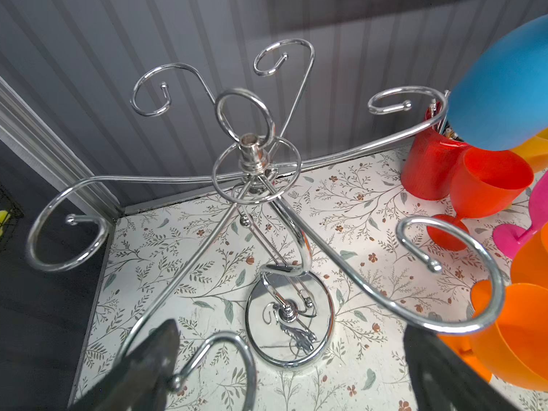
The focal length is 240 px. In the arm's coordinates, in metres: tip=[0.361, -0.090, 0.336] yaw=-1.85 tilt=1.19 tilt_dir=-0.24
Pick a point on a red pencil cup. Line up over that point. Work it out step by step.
Red pencil cup: at (434, 153)
Where the gripper would land: (311, 398)
Offset right in the picture ≈ 0.241 m
Offset up in the picture ≈ 0.310 m
Picture right, in the arm's axes = (cos(yaw), sin(yaw)) = (cos(-1.85), sin(-1.85)) = (-0.276, -0.961)
Picture up, in the arm's axes = (-sin(yaw), cos(yaw)) = (0.961, -0.276)
Move = offset right · picture right + offset up · picture up = 0.241 · (-0.276, -0.961) + 0.310 · (0.961, -0.276) = (0.231, -0.317) m
Target = tip + move = (0.361, -0.090) + (0.231, -0.317) = (0.592, -0.407) m
Length of the move = √(0.231² + (-0.317)²) = 0.392 m
Lined up before the move (within 0.02 m)? 0.392 ≥ 0.02, so no
